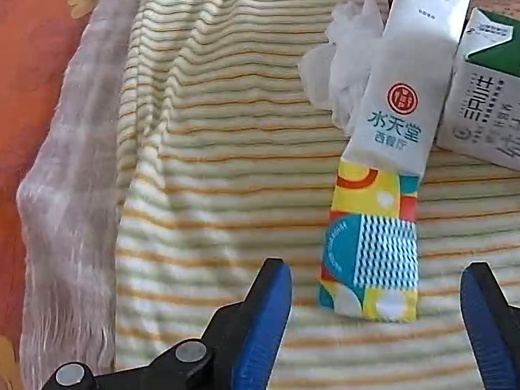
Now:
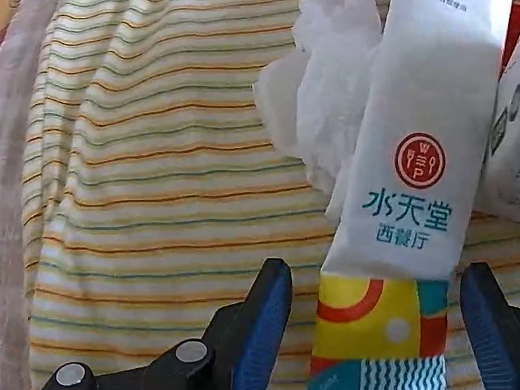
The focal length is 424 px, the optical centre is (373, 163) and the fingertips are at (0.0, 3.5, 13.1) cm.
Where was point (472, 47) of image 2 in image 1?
[437, 40]
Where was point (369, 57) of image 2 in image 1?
[375, 44]
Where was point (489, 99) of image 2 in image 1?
[448, 71]
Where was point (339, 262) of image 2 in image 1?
[352, 153]
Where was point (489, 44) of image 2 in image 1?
[449, 40]
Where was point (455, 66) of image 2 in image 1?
[426, 49]
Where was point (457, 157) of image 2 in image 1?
[424, 98]
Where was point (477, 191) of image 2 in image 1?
[438, 126]
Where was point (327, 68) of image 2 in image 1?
[349, 52]
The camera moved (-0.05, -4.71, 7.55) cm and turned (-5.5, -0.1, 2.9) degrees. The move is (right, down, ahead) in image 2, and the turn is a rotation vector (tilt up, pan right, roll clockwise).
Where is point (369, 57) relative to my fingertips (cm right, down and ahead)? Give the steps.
In image 1: (375, 44)
Lens distortion: small
Without the rotation = (375, 44) rotated by (5.5, 0.1, -2.9) degrees = (369, -1)
Disparity in y = -1 - 57 = -58 px
Pixels from centre = -1 - 163 = -164 px
Depth = (focal length * move down - pixels from centre * move ahead) / disparity = (424 * (-4.71) - (-164) * 7.55) / (-58) = (-1997.04 - (-1238.2)) / (-58) = -758.84 / (-58) = 13.1 cm
Right of the camera = (x - centre x) * depth / focal length = (369 - 373) * 13.1 / 424 = -0.1 cm
Down from the camera = (y - centre y) * depth / focal length = (57 - 163) * 13.1 / 424 = -3.3 cm
Offset = (right, down, depth) - fingertips = (-0.1, -3.3, 13.1) - (0.0, 3.5, 13.1) = (-0.1, -6.8, 0.0) cm
If I closed now, would that point be between the fingertips? no
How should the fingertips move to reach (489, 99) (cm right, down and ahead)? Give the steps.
In image 1: (448, 71)
Lens distortion: small
Without the rotation = (448, 71) rotated by (5.5, 0.1, -2.9) degrees = (445, 23)
Disparity in y = 23 - 99 = -76 px
Pixels from centre = 23 - 163 = -140 px
Depth = (focal length * move down - pixels from centre * move ahead) / disparity = (424 * (-4.71) - (-140) * 7.55) / (-76) = (-1997.04 - (-1057)) / (-76) = -940.04 / (-76) = 12.4 cm
Right of the camera = (x - centre x) * depth / focal length = (489 - 373) * 12.4 / 424 = 3.4 cm
Down from the camera = (y - centre y) * depth / focal length = (99 - 163) * 12.4 / 424 = -1.9 cm
Offset = (right, down, depth) - fingertips = (3.4, -1.9, 12.4) - (0.0, 3.5, 13.1) = (3.4, -5.4, -0.7) cm
If I closed now, would that point be between the fingertips? no
